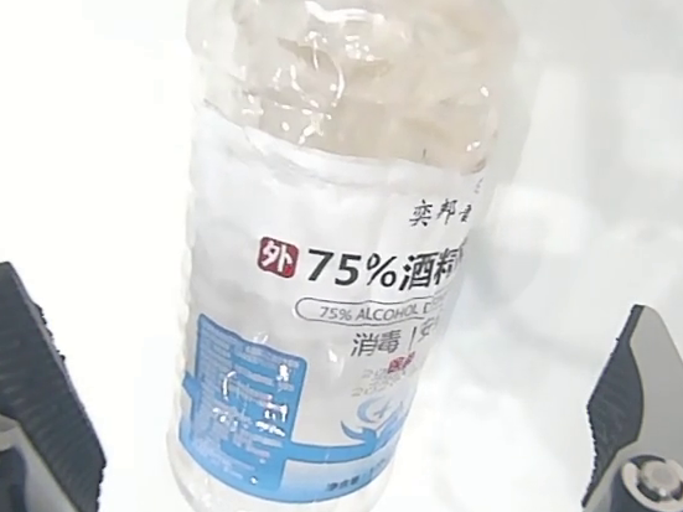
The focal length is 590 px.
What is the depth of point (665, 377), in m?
0.108
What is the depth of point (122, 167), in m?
0.188
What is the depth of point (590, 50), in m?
0.134
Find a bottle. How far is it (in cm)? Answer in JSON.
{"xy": [355, 39], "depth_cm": 9.7}
